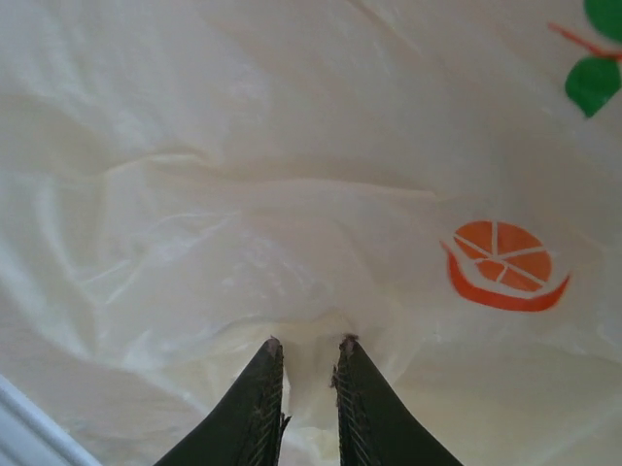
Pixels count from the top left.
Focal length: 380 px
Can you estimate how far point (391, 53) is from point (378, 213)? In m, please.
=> 0.048 metres
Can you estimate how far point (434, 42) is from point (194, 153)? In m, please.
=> 0.084 metres
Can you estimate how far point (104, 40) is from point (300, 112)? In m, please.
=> 0.072 metres
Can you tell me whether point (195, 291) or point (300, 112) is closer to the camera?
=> Point (300, 112)
